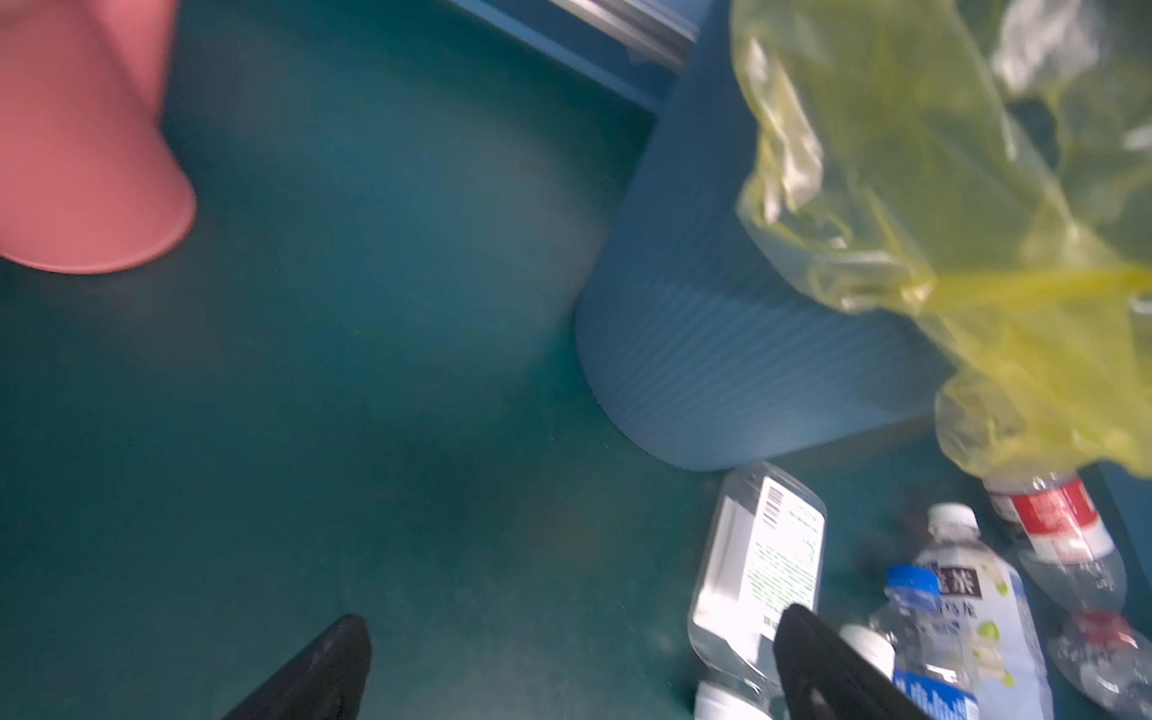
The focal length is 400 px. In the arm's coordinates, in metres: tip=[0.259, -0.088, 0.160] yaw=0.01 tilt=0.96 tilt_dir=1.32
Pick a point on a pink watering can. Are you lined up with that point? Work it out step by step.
Pink watering can: at (98, 198)
Going straight down, the gripper lands at: (468, 616)
Offset right in the picture ≈ -0.197 m
Offset up in the picture ≈ 0.169 m
Picture right, in the arm's axes = (cos(yaw), sin(yaw)) = (cos(0.01), sin(0.01)) = (1.000, 0.010)
Picture up, in the arm's axes = (-sin(yaw), cos(yaw)) = (-0.010, 1.000)
Move = offset right × picture right + offset up × picture up = -0.197 × (1.000, 0.010) + 0.169 × (-0.010, 1.000) = (-0.199, 0.167) m
Target = tip + move = (0.259, -0.088) + (-0.199, 0.167) = (0.060, 0.079) m
Distance to move = √((-0.199)² + 0.167²) = 0.260 m
Lined up (within 0.02 m)? 0.260 ≥ 0.02, so no
